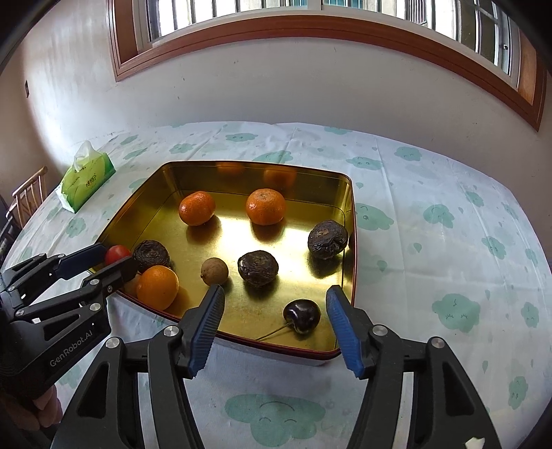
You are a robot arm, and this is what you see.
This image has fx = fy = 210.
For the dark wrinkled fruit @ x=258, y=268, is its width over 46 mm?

no

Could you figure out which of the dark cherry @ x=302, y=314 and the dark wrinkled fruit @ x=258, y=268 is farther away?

the dark wrinkled fruit

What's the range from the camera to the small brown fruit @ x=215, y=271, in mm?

172 mm

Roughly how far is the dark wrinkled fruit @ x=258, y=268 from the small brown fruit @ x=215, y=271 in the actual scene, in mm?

37 mm

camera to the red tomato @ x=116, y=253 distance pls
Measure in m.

0.153 m

